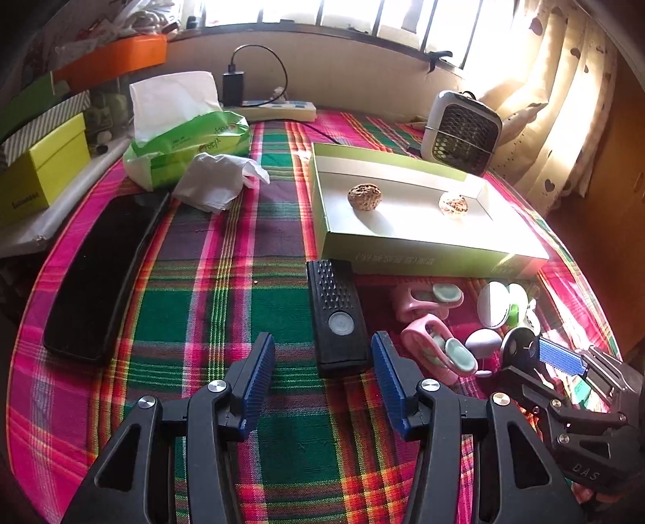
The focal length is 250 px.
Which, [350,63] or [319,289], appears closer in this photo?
[319,289]

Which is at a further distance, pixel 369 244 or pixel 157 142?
pixel 157 142

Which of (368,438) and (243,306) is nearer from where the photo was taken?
(368,438)

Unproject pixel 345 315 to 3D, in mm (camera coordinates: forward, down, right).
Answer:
(122, 20, 12)

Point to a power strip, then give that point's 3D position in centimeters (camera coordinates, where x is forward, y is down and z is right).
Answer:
(278,111), at (36.0, -28.3, -7.4)

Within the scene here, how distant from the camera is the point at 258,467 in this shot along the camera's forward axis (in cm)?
8.7

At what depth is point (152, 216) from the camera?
162 millimetres

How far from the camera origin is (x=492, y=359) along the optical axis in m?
0.138

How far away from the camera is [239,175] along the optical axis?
179 millimetres

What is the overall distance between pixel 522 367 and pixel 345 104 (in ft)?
2.075

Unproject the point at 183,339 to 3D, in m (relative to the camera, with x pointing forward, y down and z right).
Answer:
(0.122, 0.037, -0.078)

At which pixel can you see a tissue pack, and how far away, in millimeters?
[186,141], 204 millimeters

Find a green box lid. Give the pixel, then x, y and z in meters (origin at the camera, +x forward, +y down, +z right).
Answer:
(423, 254), at (0.155, -0.013, 0.068)

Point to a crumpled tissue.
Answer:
(218,181)

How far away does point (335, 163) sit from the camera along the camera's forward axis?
24.5 cm

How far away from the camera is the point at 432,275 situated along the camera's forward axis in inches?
6.95

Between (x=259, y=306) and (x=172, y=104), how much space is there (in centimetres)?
22.4

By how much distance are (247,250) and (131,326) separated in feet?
0.316

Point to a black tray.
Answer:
(101, 274)

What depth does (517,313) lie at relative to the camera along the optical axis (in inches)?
5.60

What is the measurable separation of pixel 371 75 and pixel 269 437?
0.685 metres

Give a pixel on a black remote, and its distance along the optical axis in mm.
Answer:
[337,317], 122 mm

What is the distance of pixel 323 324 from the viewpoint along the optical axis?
0.388 ft
